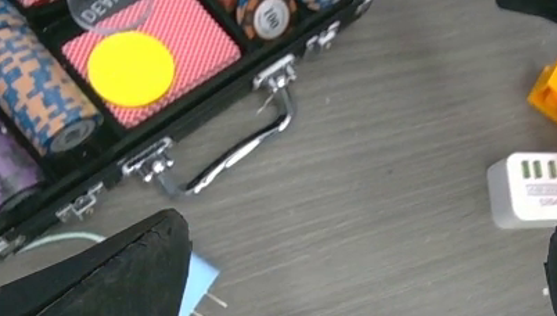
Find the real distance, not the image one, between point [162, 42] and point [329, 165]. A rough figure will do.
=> Around 0.13 m
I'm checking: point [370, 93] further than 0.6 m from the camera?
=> No
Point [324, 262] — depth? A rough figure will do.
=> Around 0.39 m
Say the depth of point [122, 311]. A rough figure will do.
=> Around 0.11 m
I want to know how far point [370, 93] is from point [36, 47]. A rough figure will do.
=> Around 0.21 m
